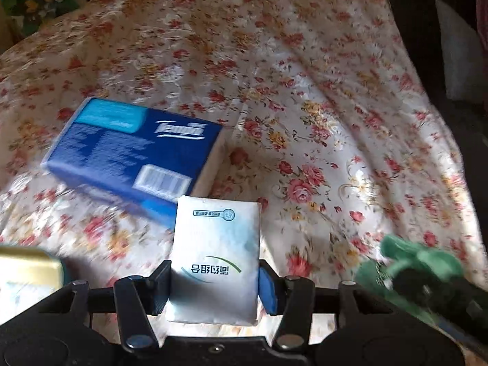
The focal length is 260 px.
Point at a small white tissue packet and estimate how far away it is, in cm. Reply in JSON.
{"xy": [215, 263], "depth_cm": 13.4}
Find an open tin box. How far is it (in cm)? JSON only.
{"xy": [1, 256], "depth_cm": 20.8}
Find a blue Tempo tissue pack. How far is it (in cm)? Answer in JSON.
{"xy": [136, 157], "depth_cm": 19.6}
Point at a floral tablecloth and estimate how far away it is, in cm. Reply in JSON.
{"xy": [316, 103], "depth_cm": 30.9}
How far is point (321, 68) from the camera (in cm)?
37.8
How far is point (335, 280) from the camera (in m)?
0.20
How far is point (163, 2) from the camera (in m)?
0.41
